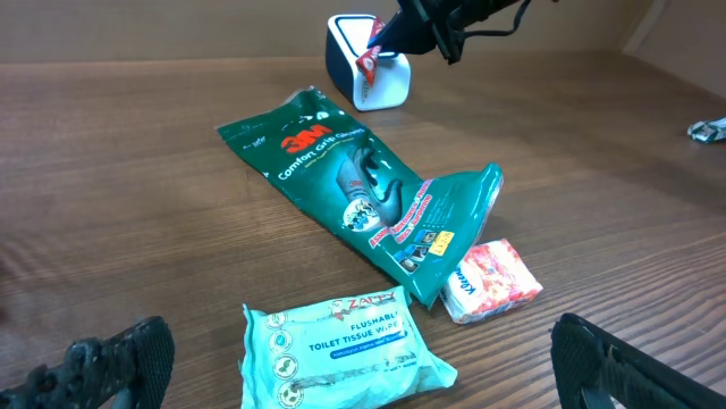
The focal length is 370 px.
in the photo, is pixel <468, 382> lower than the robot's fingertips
yes

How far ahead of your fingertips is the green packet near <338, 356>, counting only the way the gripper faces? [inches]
3.4 inches

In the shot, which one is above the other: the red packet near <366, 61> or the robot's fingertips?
the red packet near <366, 61>

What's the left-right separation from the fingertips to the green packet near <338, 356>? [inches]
0.6 inches to the left

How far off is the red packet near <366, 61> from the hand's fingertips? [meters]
0.416 meters

